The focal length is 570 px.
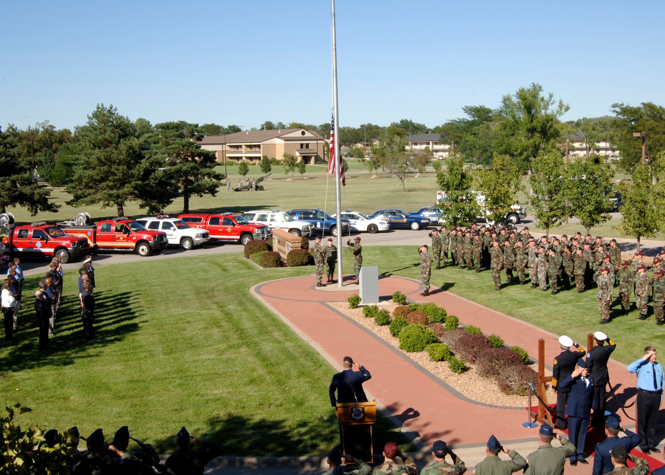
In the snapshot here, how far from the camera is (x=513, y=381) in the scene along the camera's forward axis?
11.3 metres

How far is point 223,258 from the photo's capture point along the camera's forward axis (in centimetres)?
2828

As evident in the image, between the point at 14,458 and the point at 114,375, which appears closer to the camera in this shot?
the point at 14,458

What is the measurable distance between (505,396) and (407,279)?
36.8 feet

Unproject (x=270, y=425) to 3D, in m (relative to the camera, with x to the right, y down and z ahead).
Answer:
(-1.07, 3.27, 9.99)

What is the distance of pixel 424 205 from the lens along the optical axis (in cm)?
5462

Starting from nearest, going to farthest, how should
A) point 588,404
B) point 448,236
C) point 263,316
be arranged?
point 588,404
point 263,316
point 448,236

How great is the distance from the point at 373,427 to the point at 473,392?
9.20ft

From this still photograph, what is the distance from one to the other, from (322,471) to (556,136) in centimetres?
5981

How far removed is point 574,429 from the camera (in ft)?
29.4

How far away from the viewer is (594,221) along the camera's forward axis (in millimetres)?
25297

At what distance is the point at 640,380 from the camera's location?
9273mm

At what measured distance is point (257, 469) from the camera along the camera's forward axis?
28.7 feet

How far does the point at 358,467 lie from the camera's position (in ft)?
24.0

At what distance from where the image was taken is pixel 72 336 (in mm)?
15484

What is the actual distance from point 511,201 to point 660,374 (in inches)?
716

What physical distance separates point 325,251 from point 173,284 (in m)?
6.37

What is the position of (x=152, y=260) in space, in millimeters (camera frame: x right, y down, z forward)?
(-8900, 1151, 28359)

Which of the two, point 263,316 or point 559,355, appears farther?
point 263,316

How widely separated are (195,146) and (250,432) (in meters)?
40.8

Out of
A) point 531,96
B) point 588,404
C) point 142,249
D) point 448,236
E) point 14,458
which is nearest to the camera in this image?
point 14,458

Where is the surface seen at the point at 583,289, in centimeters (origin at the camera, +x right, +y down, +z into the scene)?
(805, 166, 1844)
